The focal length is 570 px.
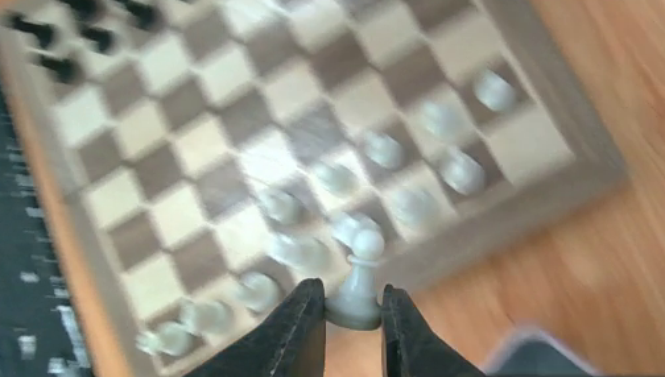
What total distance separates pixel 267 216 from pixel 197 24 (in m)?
0.12

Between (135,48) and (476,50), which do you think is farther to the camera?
(135,48)

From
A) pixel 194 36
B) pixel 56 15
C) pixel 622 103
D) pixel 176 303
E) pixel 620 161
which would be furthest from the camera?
pixel 56 15

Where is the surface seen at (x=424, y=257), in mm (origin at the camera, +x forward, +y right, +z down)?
(287, 47, 36)

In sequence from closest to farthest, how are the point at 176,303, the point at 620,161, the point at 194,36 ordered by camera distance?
the point at 620,161
the point at 176,303
the point at 194,36

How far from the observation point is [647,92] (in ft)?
0.95

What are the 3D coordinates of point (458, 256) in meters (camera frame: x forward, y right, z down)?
(0.282, 0.064, 0.035)

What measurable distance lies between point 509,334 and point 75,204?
0.26 meters

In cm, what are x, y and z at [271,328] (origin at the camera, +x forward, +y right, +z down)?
(10.9, -1.2, 2.7)

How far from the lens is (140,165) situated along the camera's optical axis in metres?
0.34

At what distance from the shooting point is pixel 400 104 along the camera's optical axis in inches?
11.90

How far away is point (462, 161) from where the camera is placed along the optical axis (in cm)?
28.6

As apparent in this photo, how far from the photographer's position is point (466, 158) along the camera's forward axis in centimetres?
28.6

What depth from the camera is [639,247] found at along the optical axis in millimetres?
280

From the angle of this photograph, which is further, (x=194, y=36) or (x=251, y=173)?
(x=194, y=36)

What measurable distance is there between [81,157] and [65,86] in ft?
0.16

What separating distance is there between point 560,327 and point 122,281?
0.809 feet

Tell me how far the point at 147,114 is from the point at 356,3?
0.14 meters

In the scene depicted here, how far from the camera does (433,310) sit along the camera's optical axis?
305 mm

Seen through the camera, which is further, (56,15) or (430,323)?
(56,15)

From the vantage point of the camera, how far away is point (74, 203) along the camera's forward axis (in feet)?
1.15

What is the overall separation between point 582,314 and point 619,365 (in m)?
0.03

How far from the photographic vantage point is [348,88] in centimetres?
31.2
